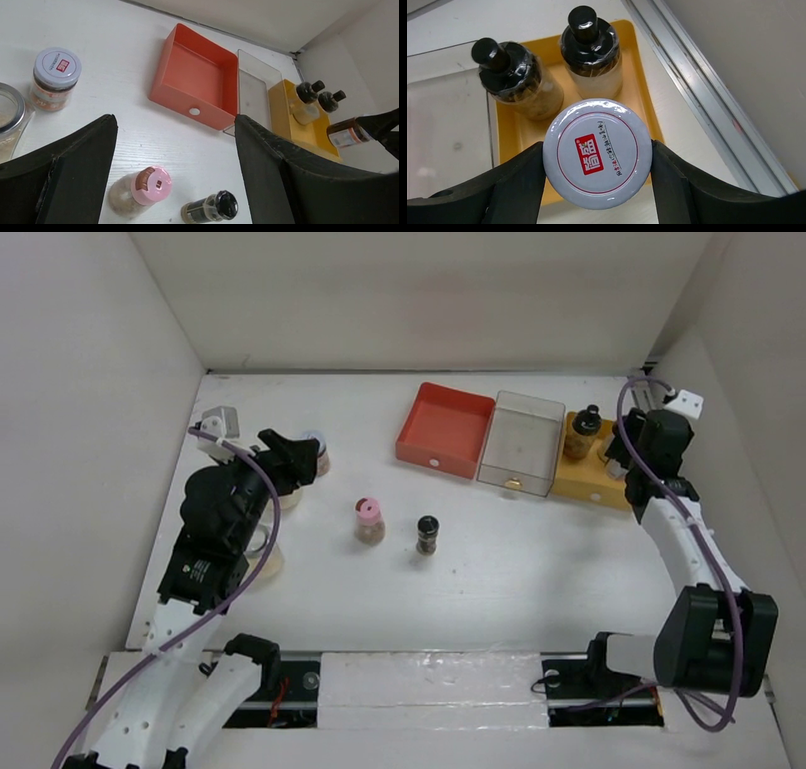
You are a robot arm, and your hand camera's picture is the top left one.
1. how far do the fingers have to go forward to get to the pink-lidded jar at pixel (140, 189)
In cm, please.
around 3 cm
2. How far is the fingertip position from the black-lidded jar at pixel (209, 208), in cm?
around 30 cm
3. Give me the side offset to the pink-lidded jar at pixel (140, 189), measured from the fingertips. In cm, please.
left 5 cm
